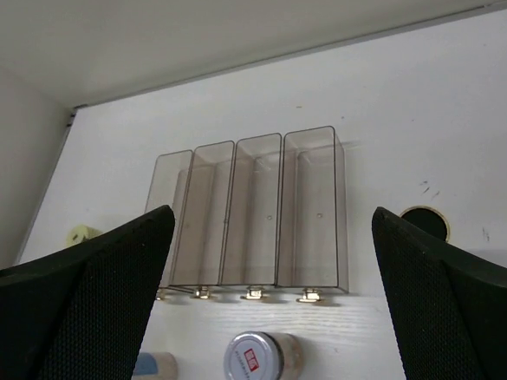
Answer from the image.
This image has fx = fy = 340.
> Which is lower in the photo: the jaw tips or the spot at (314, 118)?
the jaw tips
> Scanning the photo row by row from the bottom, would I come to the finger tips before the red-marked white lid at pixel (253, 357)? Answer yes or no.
no
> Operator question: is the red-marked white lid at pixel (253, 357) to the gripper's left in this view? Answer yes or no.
yes
